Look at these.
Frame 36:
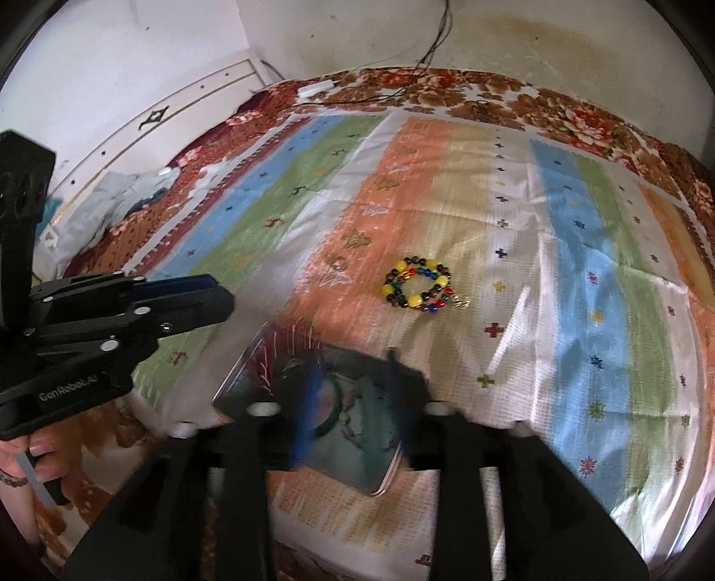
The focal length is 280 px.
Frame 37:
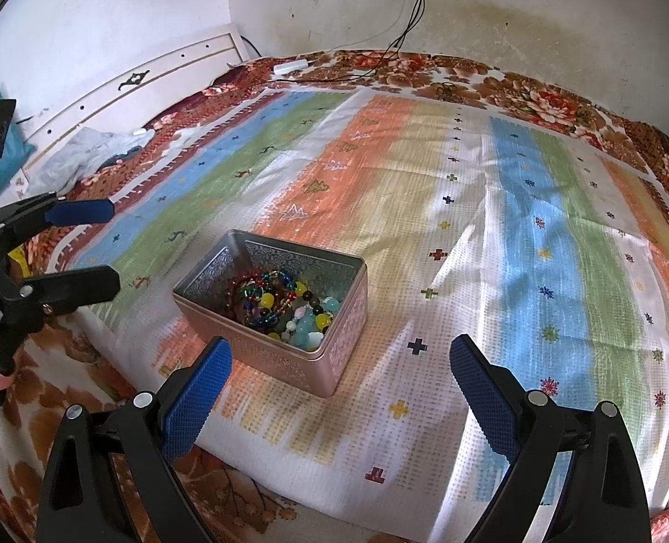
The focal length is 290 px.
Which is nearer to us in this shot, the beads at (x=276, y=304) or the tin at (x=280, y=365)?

The tin

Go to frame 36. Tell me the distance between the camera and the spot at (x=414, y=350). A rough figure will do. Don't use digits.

Twenty-six centimetres

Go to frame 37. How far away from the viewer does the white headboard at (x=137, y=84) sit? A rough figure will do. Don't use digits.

Seventy centimetres

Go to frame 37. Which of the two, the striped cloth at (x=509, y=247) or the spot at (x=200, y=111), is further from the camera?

The spot at (x=200, y=111)

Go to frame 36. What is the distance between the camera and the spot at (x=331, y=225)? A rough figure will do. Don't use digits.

Thirty-nine centimetres

